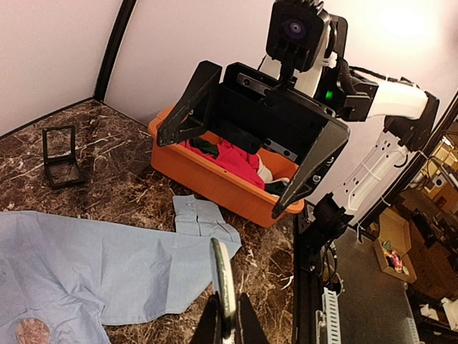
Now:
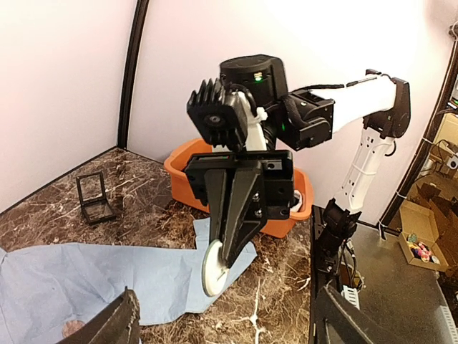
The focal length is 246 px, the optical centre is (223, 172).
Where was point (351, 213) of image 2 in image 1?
[346, 212]
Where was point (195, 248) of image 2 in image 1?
[174, 230]
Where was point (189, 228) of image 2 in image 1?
[168, 204]
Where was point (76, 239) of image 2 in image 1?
[35, 207]
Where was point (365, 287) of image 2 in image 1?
[344, 291]
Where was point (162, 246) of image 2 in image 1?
[136, 225]
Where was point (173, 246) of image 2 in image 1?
[149, 225]
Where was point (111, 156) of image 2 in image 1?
[85, 108]
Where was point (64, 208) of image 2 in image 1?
[24, 165]
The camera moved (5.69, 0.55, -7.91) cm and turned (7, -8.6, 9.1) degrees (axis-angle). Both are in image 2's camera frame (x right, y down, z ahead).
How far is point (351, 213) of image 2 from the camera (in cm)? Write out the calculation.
Match in image 1: (346, 212)
Lens distortion: too large to triangulate
Depth ≈ 49.8 cm
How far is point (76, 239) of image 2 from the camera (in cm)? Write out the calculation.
Match in image 1: (35, 207)
Lens distortion: too large to triangulate
Depth ≈ 43.7 cm
